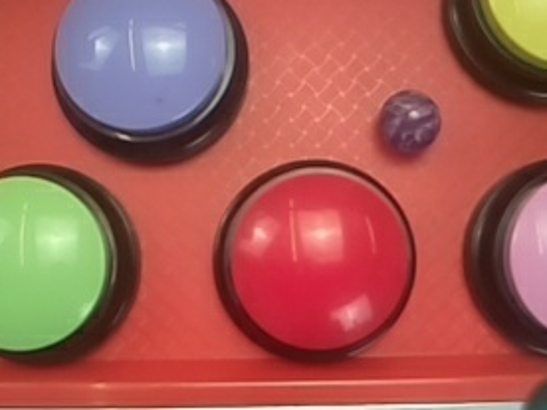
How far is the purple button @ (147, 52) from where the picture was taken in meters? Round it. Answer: 0.27
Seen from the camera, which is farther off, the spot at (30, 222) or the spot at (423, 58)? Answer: spot at (423, 58)
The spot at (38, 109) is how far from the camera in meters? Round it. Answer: 0.30
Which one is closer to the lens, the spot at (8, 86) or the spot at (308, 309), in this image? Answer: spot at (308, 309)
